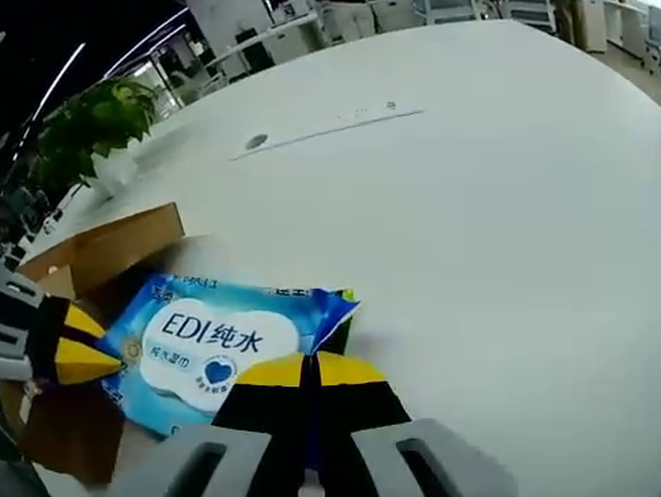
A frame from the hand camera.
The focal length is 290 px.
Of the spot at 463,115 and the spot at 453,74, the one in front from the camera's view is the spot at 463,115.
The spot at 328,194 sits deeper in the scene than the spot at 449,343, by 12.1 cm.
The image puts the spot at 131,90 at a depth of 48.8 cm.
